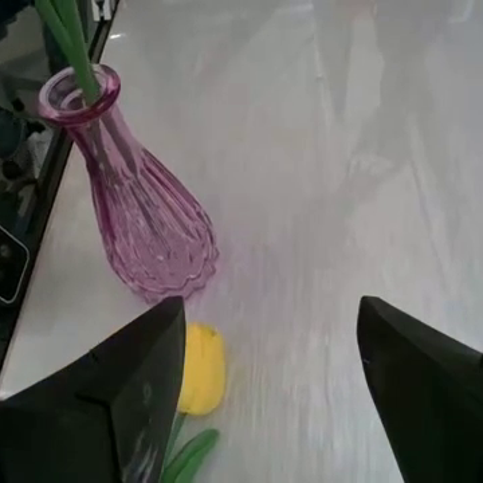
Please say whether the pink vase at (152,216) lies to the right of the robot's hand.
no
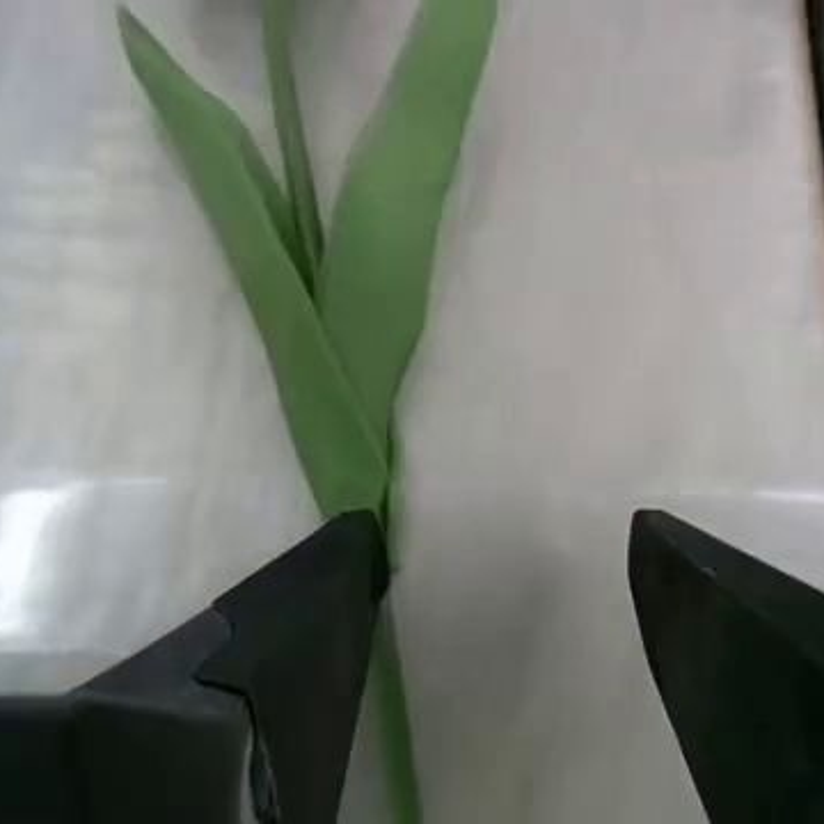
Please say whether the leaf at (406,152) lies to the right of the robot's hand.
no
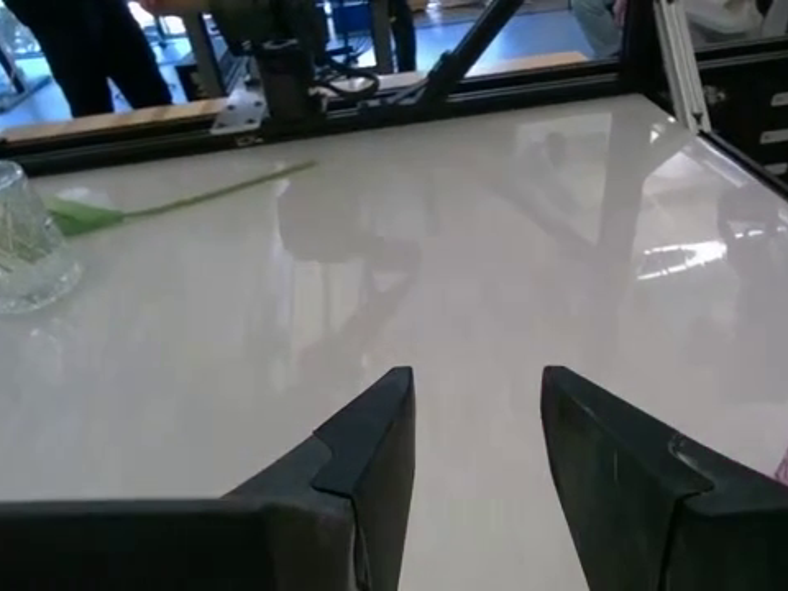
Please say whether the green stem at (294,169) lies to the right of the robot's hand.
no
